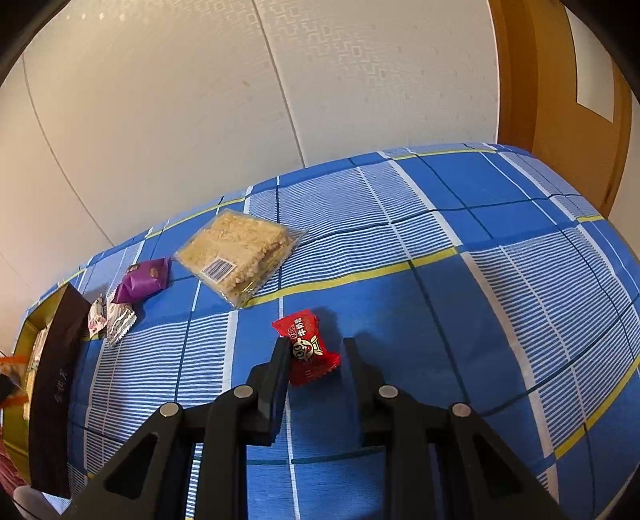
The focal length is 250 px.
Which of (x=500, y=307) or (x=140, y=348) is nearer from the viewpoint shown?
(x=500, y=307)

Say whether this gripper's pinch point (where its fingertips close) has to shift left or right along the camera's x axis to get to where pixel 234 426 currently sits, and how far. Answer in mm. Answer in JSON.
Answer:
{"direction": "left", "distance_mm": 26}

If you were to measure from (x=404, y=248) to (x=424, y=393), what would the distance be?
107 mm

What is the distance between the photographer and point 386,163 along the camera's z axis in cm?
25.8

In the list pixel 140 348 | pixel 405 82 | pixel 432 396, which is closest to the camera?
pixel 432 396

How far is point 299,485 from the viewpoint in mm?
92

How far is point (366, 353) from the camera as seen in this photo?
0.134 metres

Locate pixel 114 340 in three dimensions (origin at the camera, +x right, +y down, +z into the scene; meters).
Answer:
(-0.201, 0.061, 0.180)

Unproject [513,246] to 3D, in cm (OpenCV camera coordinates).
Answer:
(16.2, -2.6, 15.1)

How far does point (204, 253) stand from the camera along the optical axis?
0.198 metres

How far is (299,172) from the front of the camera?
11.52 inches

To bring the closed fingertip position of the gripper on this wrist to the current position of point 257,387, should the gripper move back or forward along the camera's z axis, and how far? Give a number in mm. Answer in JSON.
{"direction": "back", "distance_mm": 41}

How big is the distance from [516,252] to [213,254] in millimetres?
249

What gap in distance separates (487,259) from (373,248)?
0.299 feet

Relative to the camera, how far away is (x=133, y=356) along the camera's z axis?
16.9 centimetres

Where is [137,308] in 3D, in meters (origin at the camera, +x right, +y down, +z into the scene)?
(-0.185, 0.031, 0.207)

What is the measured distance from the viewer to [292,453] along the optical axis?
0.105m

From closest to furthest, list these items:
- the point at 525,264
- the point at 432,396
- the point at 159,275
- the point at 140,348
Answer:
the point at 432,396 → the point at 525,264 → the point at 140,348 → the point at 159,275

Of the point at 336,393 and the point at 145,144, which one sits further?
the point at 145,144

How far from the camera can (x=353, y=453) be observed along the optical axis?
9.9cm

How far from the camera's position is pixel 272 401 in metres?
0.079

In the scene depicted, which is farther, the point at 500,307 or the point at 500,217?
the point at 500,217

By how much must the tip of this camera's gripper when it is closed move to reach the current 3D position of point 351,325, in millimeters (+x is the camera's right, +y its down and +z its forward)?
(22, -8, 18)

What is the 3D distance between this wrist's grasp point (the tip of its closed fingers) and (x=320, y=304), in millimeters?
38

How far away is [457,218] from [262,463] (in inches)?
9.01

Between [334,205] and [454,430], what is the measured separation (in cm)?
21.1

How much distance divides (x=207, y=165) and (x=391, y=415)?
364mm
